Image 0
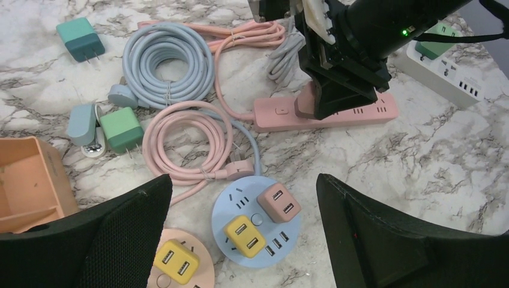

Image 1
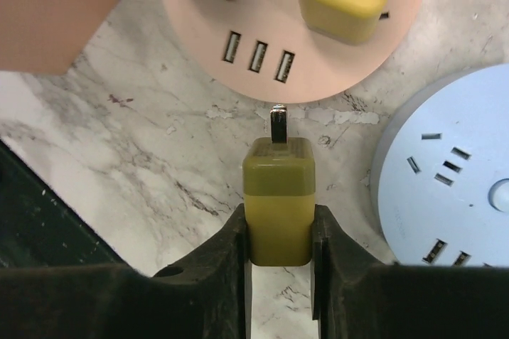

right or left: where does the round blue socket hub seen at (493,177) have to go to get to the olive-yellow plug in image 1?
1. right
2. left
2

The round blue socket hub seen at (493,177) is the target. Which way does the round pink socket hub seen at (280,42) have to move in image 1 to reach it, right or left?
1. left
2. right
2

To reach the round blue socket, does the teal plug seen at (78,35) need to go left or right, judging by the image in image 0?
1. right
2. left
1

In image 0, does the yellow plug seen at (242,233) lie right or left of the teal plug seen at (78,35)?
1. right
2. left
1

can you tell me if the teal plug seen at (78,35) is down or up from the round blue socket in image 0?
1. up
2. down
1

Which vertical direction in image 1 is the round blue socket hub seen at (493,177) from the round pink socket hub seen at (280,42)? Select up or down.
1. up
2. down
2

